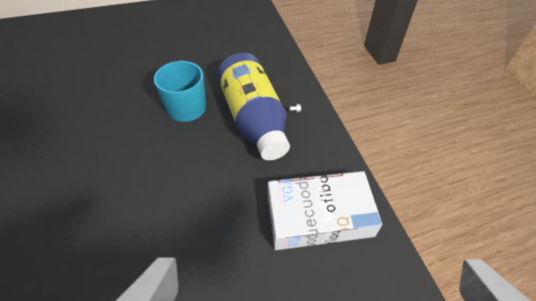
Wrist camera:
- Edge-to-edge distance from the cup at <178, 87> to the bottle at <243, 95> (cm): 1.8 centimeters
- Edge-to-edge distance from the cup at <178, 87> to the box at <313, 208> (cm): 12.8 centimeters
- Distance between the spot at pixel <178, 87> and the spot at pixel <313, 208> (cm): 22.1 centimeters
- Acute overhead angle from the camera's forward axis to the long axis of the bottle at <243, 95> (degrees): 20°
